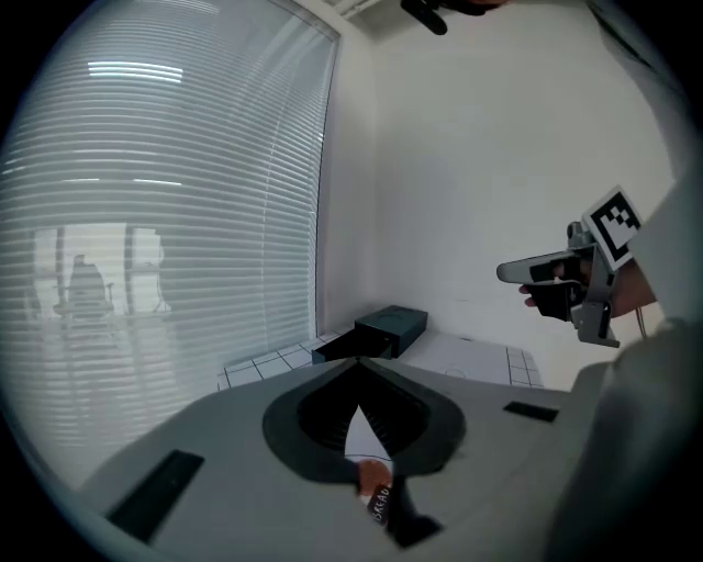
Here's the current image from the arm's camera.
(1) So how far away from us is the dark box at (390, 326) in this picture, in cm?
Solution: 44.1 centimetres
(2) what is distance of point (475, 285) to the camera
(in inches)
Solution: 18.4 inches
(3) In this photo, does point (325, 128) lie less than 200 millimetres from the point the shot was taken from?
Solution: No
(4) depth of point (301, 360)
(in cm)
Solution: 37.3 centimetres
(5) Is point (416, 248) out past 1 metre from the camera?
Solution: No
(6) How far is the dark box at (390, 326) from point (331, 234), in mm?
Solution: 335 millimetres
